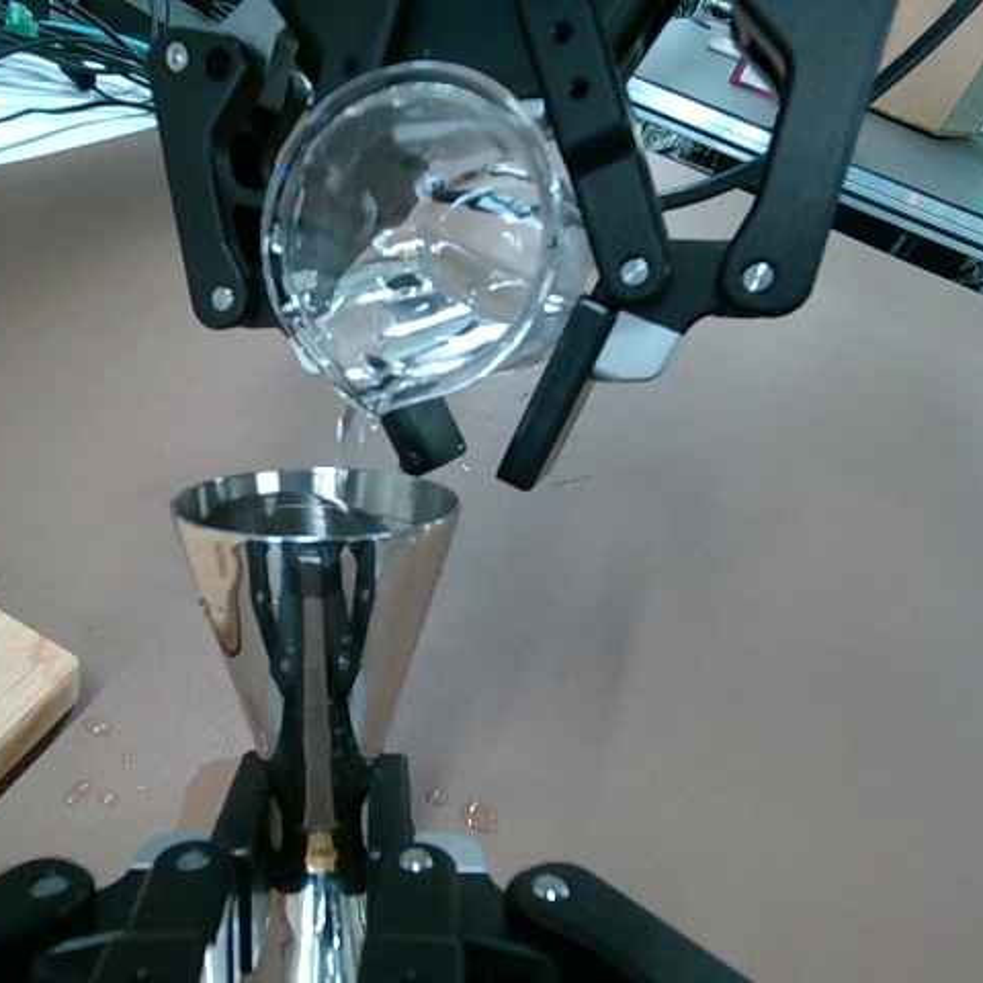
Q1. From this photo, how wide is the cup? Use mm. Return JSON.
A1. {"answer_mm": 64}

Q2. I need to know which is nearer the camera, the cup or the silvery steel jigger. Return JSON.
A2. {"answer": "silvery steel jigger"}

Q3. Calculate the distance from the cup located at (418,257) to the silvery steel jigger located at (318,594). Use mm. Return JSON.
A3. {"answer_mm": 84}

